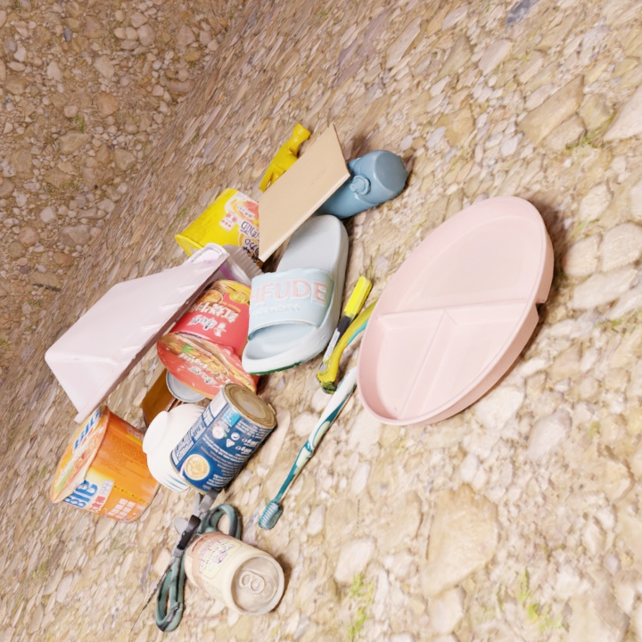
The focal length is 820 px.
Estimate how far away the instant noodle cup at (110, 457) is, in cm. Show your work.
Edges: (109, 409), (52, 503)
Physical span parallel to the image plane ≈ 15.4 cm
Span in pixels = sqrt((109 - 52)^2 + (503 - 409)^2) = 110 px
Depth = focal length * physical span / span in pixels = 820 * 15.4 / 110 = 114.8 cm
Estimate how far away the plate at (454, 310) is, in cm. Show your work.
Edges: (541, 215), (372, 414)
Physical span parallel to the image plane ≈ 23.1 cm
Span in pixels = sqrt((541 - 372)^2 + (414 - 215)^2) = 261 px
Depth = focal length * physical span / span in pixels = 820 * 23.1 / 261 = 72.6 cm
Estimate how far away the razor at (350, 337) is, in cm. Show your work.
Edges: (373, 301), (323, 390)
Physical span parallel to the image plane ≈ 10.5 cm
Span in pixels = sqrt((373 - 323)^2 + (390 - 301)^2) = 102 px
Depth = focal length * physical span / span in pixels = 820 * 10.5 / 102 = 84.4 cm
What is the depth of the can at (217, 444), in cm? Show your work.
Edges: (259, 396), (188, 483)
Physical span parallel to the image plane ≈ 12.9 cm
Span in pixels = sqrt((259 - 188)^2 + (483 - 396)^2) = 112 px
Depth = focal length * physical span / span in pixels = 820 * 12.9 / 112 = 94.4 cm
